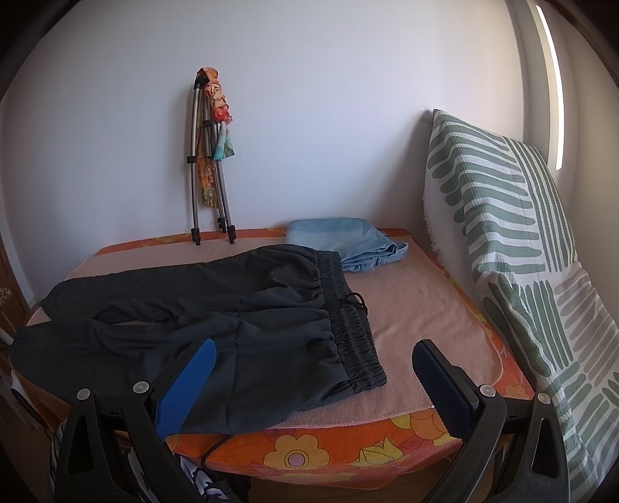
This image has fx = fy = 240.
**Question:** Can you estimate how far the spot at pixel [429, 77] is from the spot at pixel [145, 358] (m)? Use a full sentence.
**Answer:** A straight line from the spot at pixel [145, 358] to the spot at pixel [429, 77] would be 0.980 m long.

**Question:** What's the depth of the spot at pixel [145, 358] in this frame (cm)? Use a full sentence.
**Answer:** The spot at pixel [145, 358] is at a depth of 26.9 cm.

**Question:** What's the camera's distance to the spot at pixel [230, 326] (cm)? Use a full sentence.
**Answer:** From the viewpoint of this photo, the spot at pixel [230, 326] is 33.2 cm away.

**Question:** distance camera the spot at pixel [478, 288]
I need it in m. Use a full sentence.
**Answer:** Measured from the camera, the spot at pixel [478, 288] is 0.424 m away.

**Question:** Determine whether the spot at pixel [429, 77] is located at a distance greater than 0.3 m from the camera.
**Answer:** Yes

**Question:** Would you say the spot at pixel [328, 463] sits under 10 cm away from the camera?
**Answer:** No

